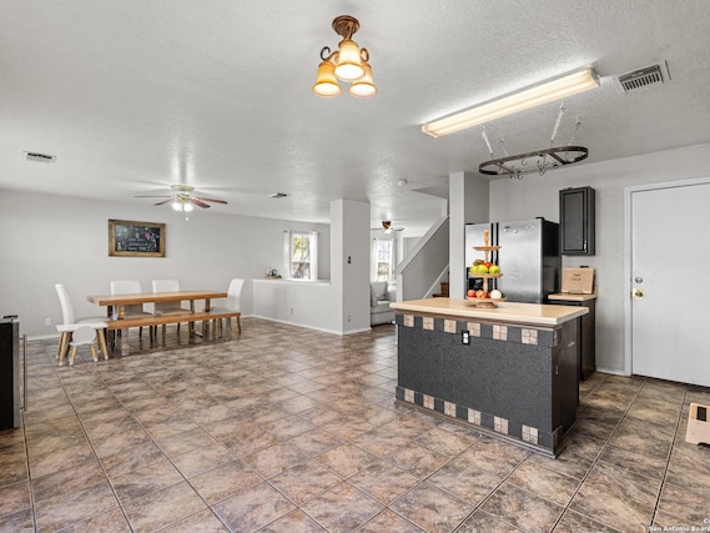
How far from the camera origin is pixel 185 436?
106 inches

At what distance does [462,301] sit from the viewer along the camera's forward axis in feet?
11.5

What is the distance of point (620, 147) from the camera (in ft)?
12.4

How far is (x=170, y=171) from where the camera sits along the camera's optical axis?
482 cm

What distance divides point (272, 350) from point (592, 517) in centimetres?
432

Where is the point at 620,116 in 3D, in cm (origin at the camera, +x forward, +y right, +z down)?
(301, 212, -119)

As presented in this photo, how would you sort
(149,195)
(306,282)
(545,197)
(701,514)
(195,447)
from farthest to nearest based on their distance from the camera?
(306,282)
(149,195)
(545,197)
(195,447)
(701,514)

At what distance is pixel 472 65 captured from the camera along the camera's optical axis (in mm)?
2257

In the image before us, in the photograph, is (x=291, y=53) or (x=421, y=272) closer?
(x=291, y=53)

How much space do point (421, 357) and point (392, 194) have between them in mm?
3616

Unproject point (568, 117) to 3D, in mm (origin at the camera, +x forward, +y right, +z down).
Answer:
(3033, 1717, -1195)

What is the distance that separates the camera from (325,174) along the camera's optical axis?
4889 millimetres

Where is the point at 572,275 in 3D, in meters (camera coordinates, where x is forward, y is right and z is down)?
(4.39, 2.53, 0.10)

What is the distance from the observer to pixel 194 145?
3766 mm

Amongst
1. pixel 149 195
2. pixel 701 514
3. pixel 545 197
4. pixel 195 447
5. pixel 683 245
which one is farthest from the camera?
pixel 149 195

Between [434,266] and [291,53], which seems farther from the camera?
[434,266]

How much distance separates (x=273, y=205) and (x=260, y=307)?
2.61m

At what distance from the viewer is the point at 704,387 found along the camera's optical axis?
144 inches

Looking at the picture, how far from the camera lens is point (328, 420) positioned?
296 centimetres

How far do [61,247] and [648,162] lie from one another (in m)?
8.58

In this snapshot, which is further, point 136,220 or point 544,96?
point 136,220

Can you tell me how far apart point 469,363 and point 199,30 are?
2670 mm

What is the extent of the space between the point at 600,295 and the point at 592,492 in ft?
9.59
